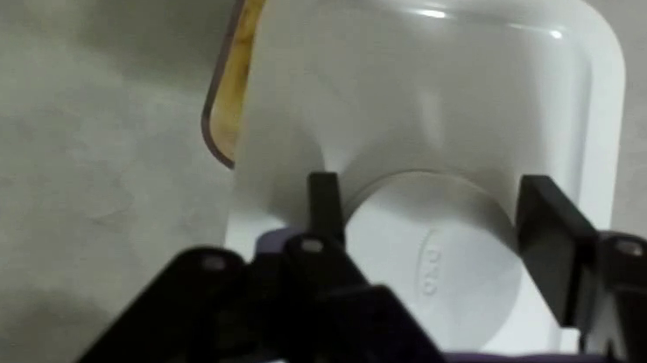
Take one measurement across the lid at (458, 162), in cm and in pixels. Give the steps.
Real span: about 10.7 cm
Opposite edges: (242, 127), (613, 188)
Apparent span = sqrt((613 - 242)^2 + (188 - 127)^2) = 376 px
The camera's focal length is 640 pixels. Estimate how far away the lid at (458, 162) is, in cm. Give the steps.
Distance from the camera = focal length * real span / apparent span = 640 * 10.7 / 376 = 18.2 cm
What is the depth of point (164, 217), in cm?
44.6
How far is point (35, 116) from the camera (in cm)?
43.2
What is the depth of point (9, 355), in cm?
46.0
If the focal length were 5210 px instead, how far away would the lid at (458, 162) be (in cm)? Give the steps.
Distance from the camera = focal length * real span / apparent span = 5210 * 10.7 / 376 = 148.3 cm
